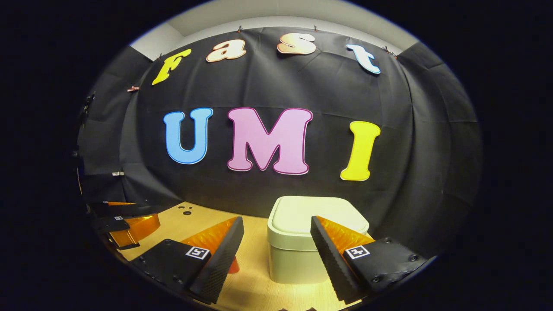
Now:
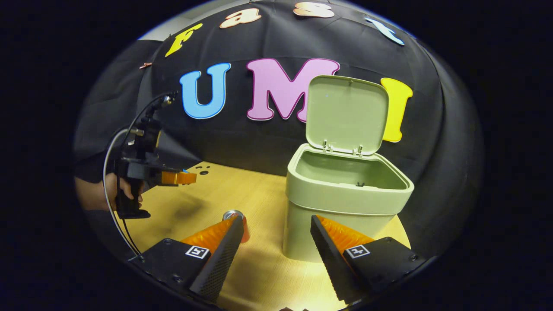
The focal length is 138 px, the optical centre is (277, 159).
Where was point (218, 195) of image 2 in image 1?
hidden
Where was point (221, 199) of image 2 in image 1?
hidden
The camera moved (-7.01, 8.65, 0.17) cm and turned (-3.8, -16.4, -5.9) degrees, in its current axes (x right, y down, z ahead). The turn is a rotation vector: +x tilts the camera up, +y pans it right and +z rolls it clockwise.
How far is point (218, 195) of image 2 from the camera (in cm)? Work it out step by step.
Match in image 1: hidden, so can't triangulate
Estimated depth ≈ 53.7 cm
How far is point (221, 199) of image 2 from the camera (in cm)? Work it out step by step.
Match in image 1: hidden, so can't triangulate
Estimated depth ≈ 51.2 cm
